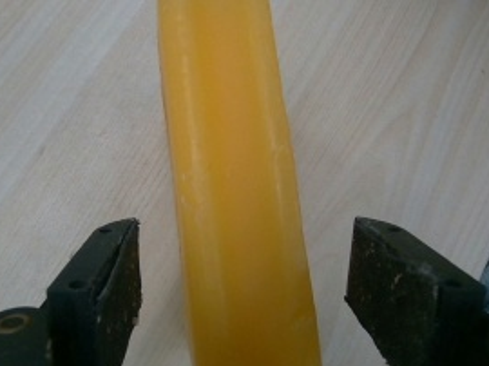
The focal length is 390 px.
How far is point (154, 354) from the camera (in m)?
0.153
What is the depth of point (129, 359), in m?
0.152
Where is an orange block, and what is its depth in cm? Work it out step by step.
Position in the image: (239, 198)
Endpoints: (177, 202), (297, 187)
Size in pixels = √((297 - 177)² + (202 - 187)²) = 121 px
Physical size ≈ 3.2 cm
Depth = focal length · physical size / size in pixels = 390 · 3.2 / 121 = 10.3 cm
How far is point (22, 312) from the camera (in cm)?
6.9
